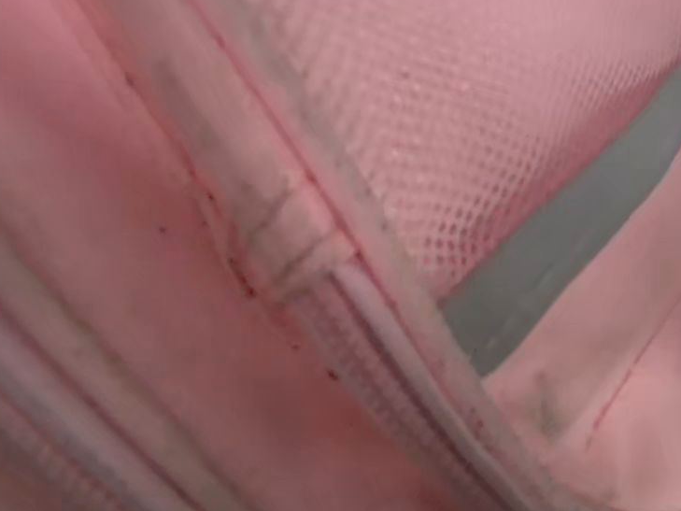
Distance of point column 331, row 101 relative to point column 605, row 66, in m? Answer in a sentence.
The straight-line distance between point column 605, row 66 and point column 331, row 101 is 0.065 m.
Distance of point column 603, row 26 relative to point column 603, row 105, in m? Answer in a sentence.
The straight-line distance between point column 603, row 105 and point column 603, row 26 is 0.017 m.
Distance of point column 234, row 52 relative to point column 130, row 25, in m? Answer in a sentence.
The straight-line distance between point column 130, row 25 and point column 234, row 52 is 0.010 m.
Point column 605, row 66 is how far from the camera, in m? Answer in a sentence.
In camera coordinates, point column 605, row 66 has a depth of 0.118 m.
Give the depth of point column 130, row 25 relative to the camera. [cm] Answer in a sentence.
From the lens, point column 130, row 25 is about 6.9 cm away.
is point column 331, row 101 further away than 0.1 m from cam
no
